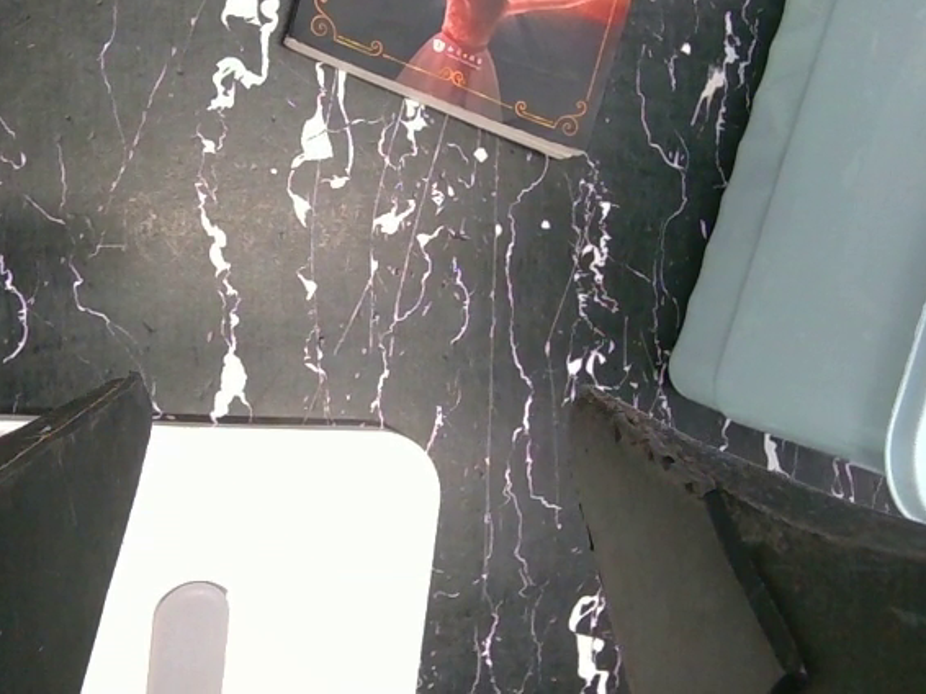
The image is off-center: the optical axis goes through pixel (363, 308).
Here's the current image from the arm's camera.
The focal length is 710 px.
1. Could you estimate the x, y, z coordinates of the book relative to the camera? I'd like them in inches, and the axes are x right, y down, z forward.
[1.7, -5.3, 12.1]
